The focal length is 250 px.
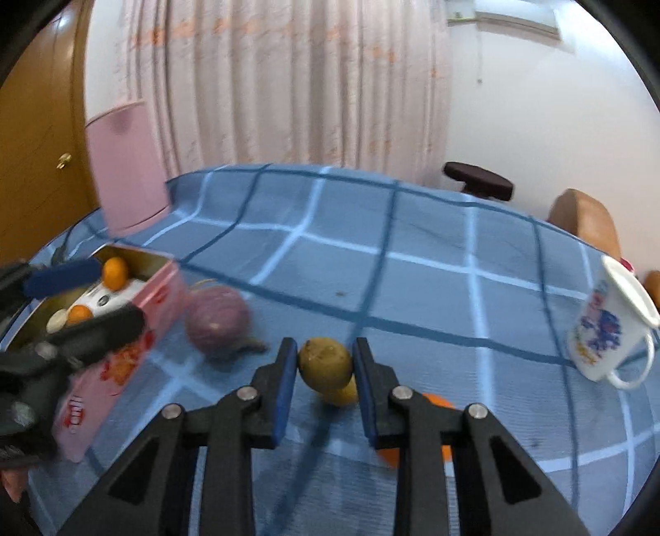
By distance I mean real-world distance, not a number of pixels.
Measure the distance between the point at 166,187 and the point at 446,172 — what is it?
1.866m

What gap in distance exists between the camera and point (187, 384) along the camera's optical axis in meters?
0.147

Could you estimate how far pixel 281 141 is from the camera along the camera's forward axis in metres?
1.096

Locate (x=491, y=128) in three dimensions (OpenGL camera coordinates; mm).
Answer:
(1505, 1367, -1557)

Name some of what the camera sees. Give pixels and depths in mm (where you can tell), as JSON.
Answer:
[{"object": "pink tin", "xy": [123, 363], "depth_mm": 138}, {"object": "yellow-brown fruit", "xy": [325, 363], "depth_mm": 105}, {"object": "worktop", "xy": [412, 256], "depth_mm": 267}, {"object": "purple fruit", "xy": [217, 324], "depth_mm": 146}, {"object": "mug", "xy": [611, 325]}]

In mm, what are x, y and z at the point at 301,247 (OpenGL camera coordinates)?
(-23, 39, -276)

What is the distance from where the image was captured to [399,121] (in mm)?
1545

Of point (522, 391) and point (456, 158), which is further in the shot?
point (456, 158)

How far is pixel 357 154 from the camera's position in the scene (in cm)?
140.0

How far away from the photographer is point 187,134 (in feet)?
2.587

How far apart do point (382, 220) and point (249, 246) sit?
163 millimetres

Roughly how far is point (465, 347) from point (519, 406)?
6.8cm

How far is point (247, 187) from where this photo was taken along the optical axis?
0.357 m

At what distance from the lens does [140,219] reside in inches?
13.23

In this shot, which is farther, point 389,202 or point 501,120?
point 501,120

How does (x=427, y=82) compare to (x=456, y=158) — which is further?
(x=456, y=158)

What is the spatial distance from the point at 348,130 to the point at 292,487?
152.8 centimetres

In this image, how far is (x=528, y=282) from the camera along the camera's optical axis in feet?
0.735
